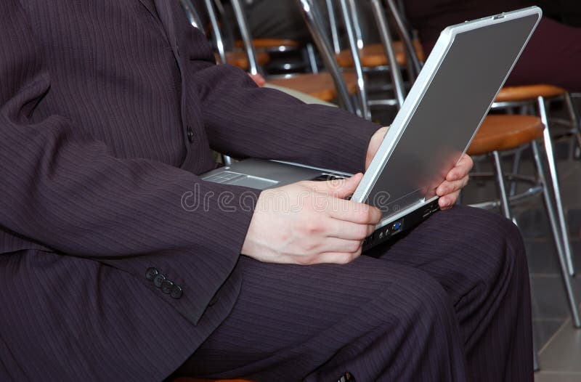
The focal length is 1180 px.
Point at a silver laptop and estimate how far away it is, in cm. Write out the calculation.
Pixel: (420, 126)
Edge pixels: (248, 187), (539, 18)
Span in the image = sqrt((539 - 248)^2 + (187 - 18)^2) = 337 px
Real span: about 39.7 cm
Distance = focal length * real span / span in the image = 1180 * 39.7 / 337 = 139.0 cm
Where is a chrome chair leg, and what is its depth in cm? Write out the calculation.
Pixel: (555, 187)
Edge pixels: (539, 96), (571, 275)
Span in the image = sqrt((571 - 539)^2 + (275 - 96)^2) = 182 px
Real span: about 37.9 cm
Distance = focal length * real span / span in the image = 1180 * 37.9 / 182 = 245.7 cm
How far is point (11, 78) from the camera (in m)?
1.294
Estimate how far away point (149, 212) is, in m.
1.293
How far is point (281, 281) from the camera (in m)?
1.332
